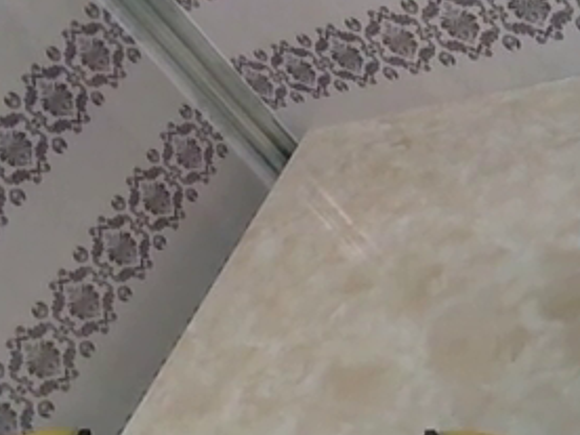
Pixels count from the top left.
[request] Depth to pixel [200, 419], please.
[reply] Around 24.5 inches.
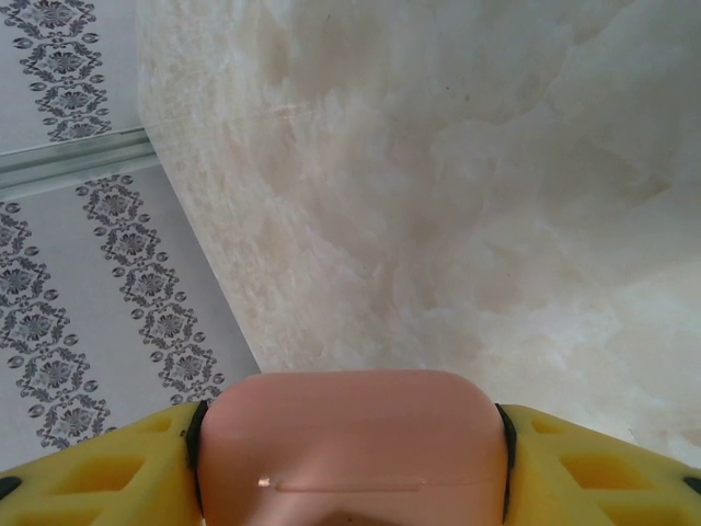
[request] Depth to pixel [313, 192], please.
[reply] Around 10.2 inches.
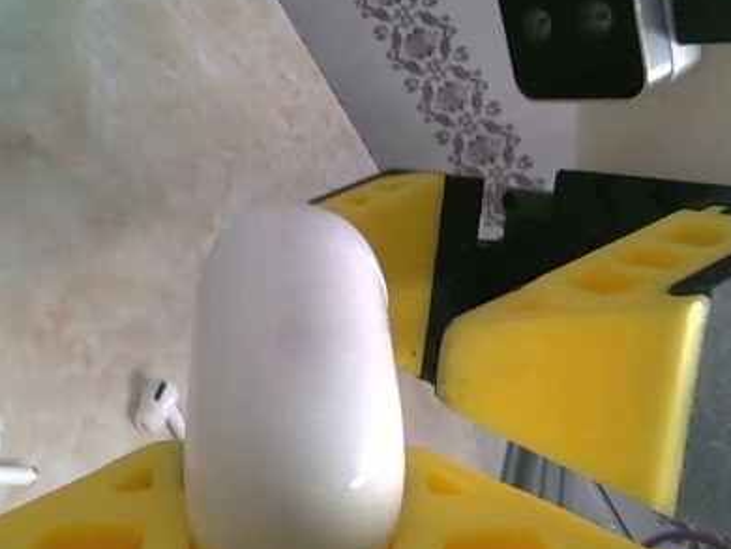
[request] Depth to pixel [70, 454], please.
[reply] Around 10.5 inches.
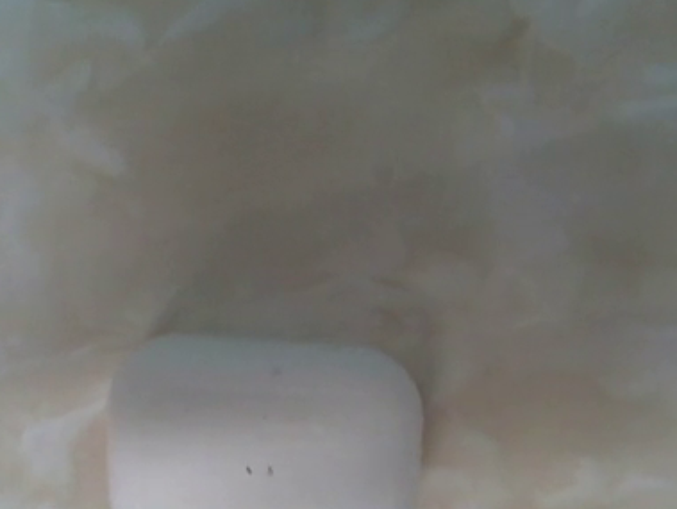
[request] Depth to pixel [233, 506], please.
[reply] Around 4.8 inches.
